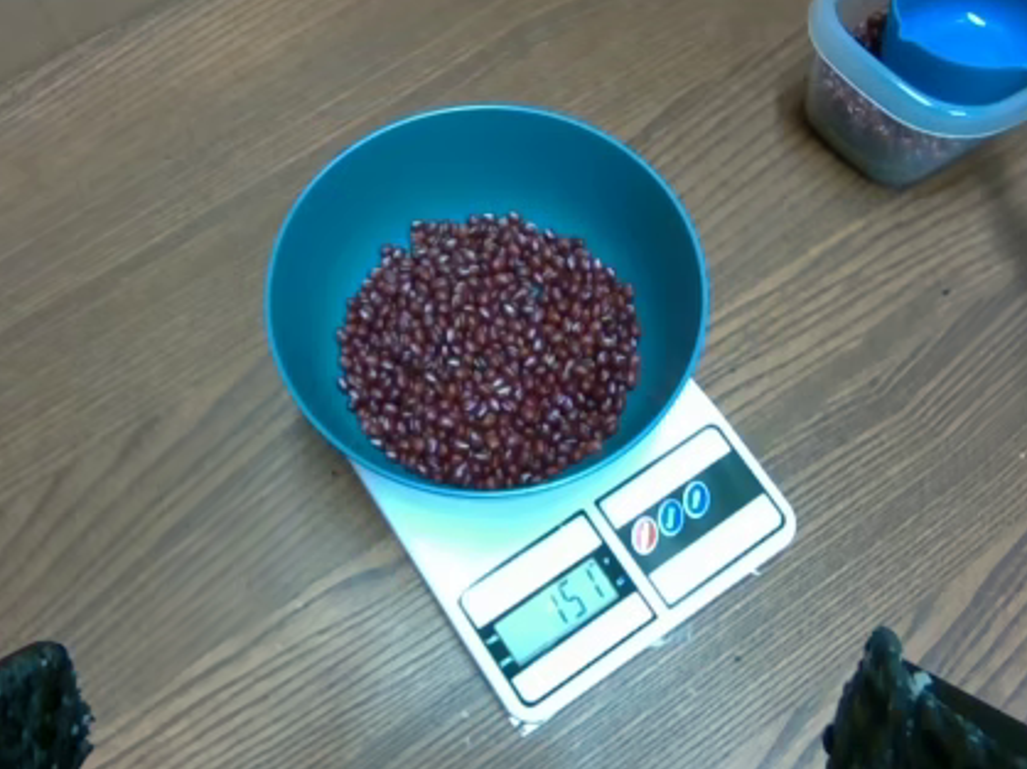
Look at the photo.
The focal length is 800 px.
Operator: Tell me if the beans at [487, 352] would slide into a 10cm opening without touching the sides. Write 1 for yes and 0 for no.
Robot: 0
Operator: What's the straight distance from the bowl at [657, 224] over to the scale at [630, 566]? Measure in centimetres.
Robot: That's roughly 14.5cm.
